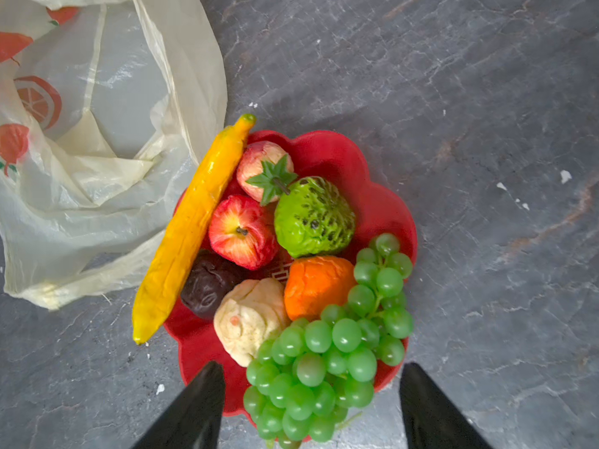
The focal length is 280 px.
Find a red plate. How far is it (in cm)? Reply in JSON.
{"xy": [326, 156], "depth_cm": 27.8}
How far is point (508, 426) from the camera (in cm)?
22.0
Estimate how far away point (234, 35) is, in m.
0.40
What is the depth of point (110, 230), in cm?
33.9
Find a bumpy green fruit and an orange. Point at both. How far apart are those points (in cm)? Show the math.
Bumpy green fruit: pixel (314, 217), depth ≈ 23.2 cm
Orange: pixel (320, 278), depth ≈ 22.2 cm
Gap across the image ≈ 4.4 cm
Depth gap = 23.2 - 22.2 = 1.0 cm
Distance = √(gap across the image² + depth gap²) = √(4.4² + 1.0²) = 4.5 cm
